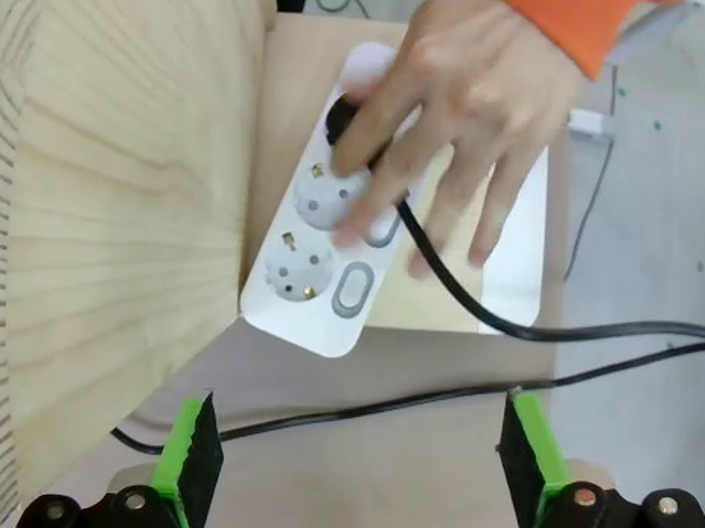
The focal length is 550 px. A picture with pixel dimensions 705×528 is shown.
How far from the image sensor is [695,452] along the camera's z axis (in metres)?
1.37

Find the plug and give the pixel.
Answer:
(344,120)

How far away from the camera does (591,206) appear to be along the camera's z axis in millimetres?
1341

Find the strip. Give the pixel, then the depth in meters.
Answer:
[326,264], 0.290 meters

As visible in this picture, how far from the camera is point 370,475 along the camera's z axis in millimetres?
395

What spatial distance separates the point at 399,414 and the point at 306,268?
6.40 inches

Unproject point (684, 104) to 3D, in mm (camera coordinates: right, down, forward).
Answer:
(963, -461, 1358)

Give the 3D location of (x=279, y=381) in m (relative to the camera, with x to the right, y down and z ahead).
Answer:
(-0.053, 0.084, 0.391)

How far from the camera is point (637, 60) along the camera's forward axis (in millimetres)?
1349

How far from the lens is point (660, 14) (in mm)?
663

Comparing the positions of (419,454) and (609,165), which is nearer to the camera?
(419,454)

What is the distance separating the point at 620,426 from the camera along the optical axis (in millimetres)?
1350

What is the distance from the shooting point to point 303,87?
34.0 centimetres

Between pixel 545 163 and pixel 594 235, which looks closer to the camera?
pixel 545 163

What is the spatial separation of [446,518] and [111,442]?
10.48 inches

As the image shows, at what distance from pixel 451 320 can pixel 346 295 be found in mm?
84

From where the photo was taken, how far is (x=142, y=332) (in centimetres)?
14.7

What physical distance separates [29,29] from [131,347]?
0.09m

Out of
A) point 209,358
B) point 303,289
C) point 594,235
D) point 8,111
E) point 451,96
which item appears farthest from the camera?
point 594,235
